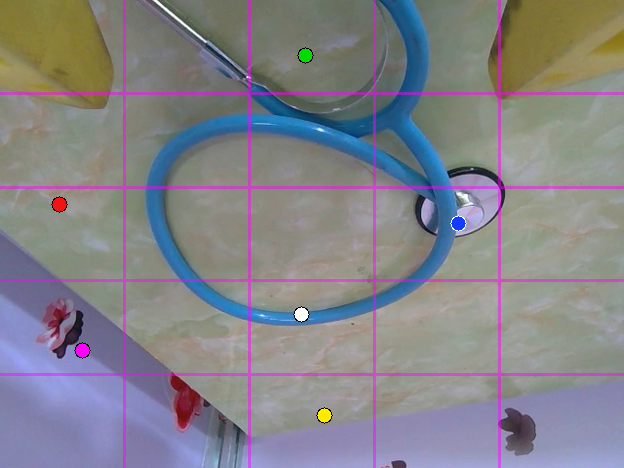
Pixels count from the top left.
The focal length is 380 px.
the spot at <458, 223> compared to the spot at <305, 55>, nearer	spot at <305, 55>
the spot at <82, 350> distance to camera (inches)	12.5
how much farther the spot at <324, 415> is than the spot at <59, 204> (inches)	7.4
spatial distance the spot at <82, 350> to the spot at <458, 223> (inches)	12.4
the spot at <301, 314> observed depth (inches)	10.4
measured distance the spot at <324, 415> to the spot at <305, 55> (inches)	13.8
